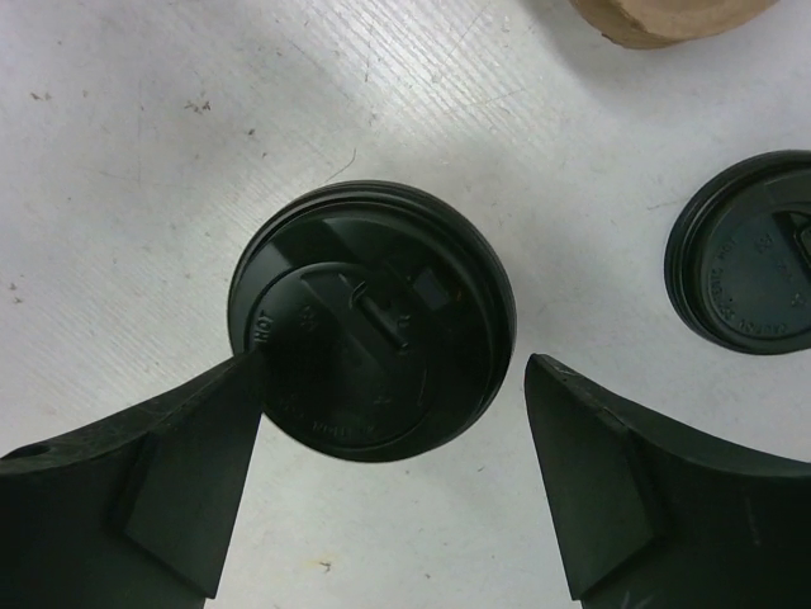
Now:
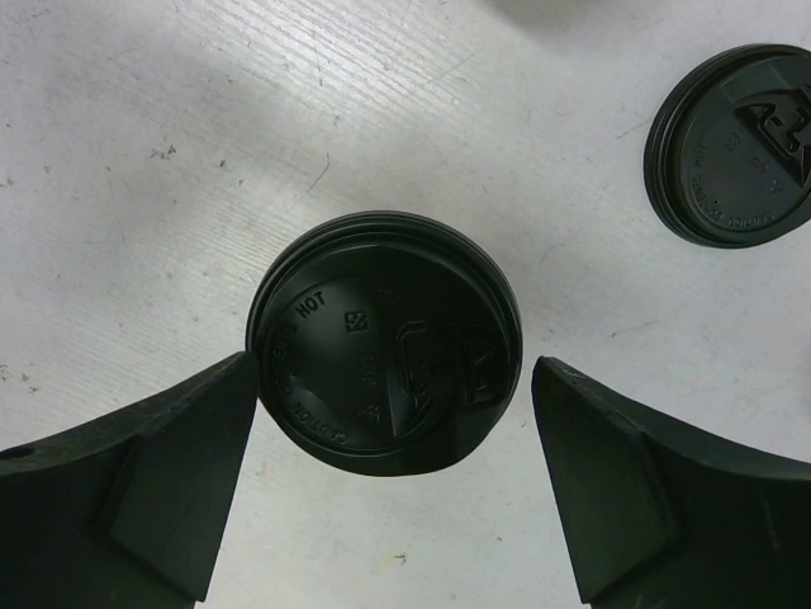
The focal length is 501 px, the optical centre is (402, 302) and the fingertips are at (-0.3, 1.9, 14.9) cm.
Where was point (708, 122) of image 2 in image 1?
[744, 217]
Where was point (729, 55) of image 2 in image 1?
[781, 155]
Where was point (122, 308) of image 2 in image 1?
[120, 246]
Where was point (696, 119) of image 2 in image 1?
[731, 211]
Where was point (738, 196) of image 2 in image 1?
[755, 299]
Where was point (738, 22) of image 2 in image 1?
[800, 124]
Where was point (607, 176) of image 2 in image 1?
[627, 245]
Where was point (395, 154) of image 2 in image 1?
[421, 166]
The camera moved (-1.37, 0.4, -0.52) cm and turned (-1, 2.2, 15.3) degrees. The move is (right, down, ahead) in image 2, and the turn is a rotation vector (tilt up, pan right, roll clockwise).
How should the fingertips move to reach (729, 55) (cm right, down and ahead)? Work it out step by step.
In image 1: (781, 155)
Lens distortion: small
With the camera's turn undone = (781, 155) rotated by (1, -2.2, -15.3) degrees = (703, 59)
Shift in x = 703 - 729 = -26 px
Pixels from centre = 703 - 402 = 301 px
Depth = (focal length * move right - pixels from centre * move ahead) / shift = (501 * (-1.37) - 301 * (-0.52)) / (-26) = (-686.37 - (-156.52)) / (-26) = -529.85 / (-26) = 20.4 cm
Right of the camera: about 13.5 cm
Down from the camera: about -10.3 cm
Offset = (right, down, depth) - fingertips = (13.5, -10.3, 20.4) - (-0.3, 1.9, 14.9) = (13.8, -12.2, 5.5) cm
Between the fingers? no
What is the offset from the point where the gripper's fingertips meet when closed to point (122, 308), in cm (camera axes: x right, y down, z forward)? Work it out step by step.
In image 1: (120, 246)
Lens distortion: small
With the camera's turn undone = (120, 246) rotated by (1, -2.2, -15.3) degrees = (88, 317)
Shift in x = 88 - 122 = -34 px
Pixels from centre = 88 - 402 = -314 px
Depth = (focal length * move right - pixels from centre * move ahead) / shift = (501 * (-1.37) - (-314) * (-0.52)) / (-34) = (-686.37 - 163.28) / (-34) = -849.65 / (-34) = 25.0 cm
Right of the camera: about -14.2 cm
Down from the camera: about 0.3 cm
Offset = (right, down, depth) - fingertips = (-14.2, 0.3, 25.0) - (-0.3, 1.9, 14.9) = (-13.9, -1.6, 10.1) cm
Between the fingers? no
